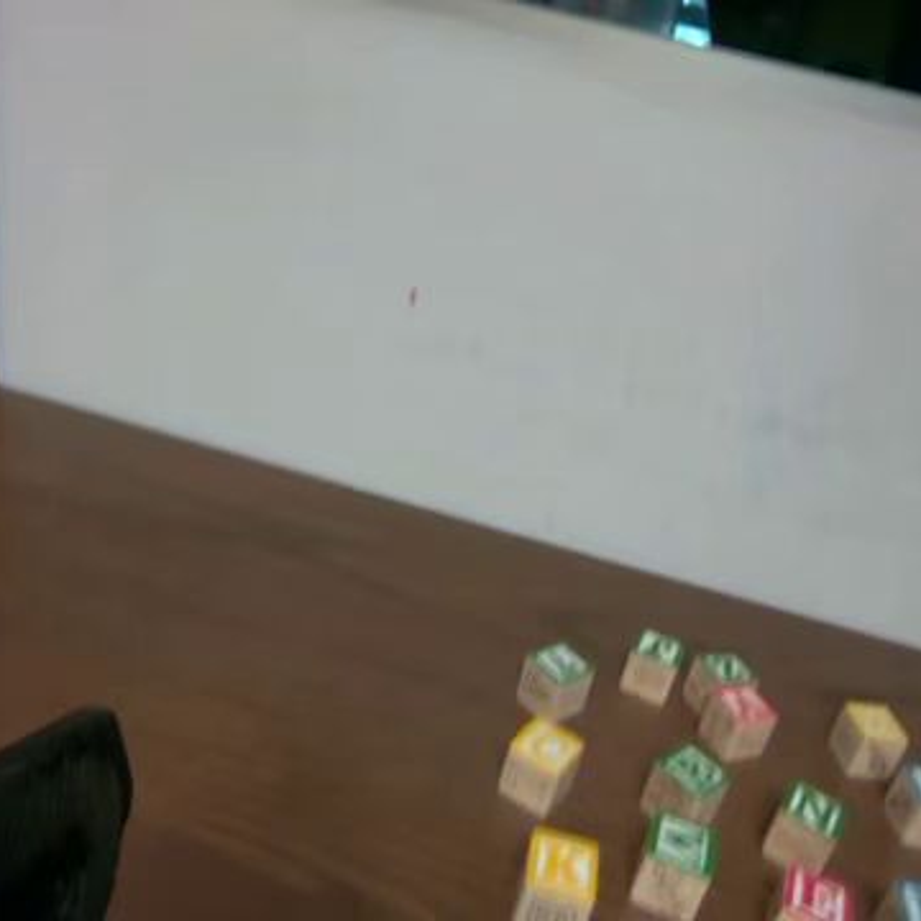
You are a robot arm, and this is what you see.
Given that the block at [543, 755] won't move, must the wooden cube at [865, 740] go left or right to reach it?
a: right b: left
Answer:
b
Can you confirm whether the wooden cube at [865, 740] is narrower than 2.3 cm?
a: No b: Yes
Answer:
a
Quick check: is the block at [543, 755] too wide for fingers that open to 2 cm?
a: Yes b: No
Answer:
a
